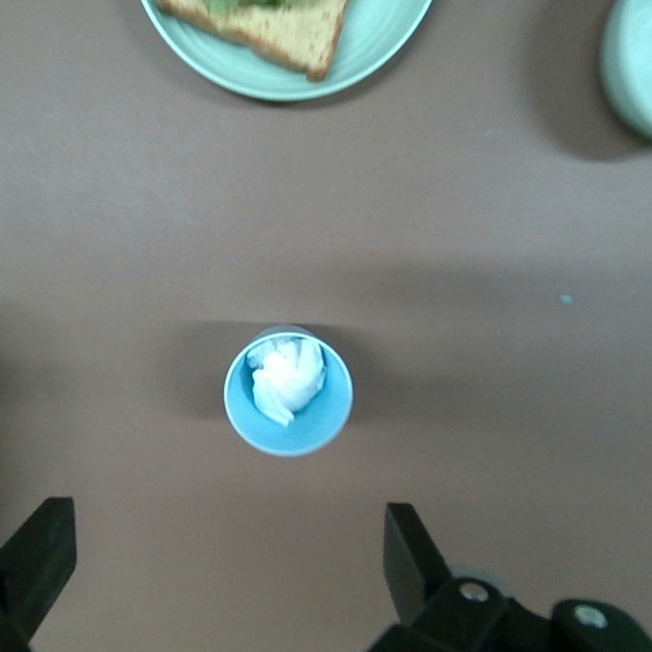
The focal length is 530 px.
### Shift the hand to face the green plate at (378, 26): how much over and up or down, in cm?
8.5 centimeters to the right, 24.5 centimeters up

### Alignment to the pale green bowl at (647, 53), two components please: lateral and vertical. I need it in cm.
25.8 centimeters to the right, 22.6 centimeters up

### How should the TCP move, along its own three axes, to reach the white tissue at (288, 363), in cm?
2.7 centimeters to the right, 2.5 centimeters up, 19.0 centimeters forward

